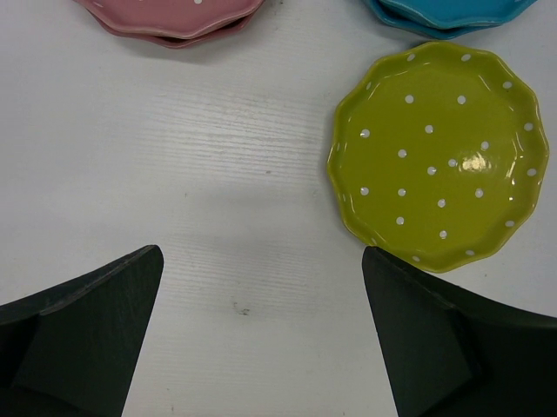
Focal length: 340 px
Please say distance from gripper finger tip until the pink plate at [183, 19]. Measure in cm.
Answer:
~20.0 cm
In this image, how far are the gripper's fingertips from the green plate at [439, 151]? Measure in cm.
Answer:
~22.4 cm
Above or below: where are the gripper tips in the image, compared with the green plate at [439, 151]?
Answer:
Below
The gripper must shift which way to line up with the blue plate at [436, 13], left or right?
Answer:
Right
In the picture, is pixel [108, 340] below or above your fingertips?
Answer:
Below
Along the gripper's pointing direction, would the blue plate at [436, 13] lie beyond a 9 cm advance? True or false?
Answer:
True
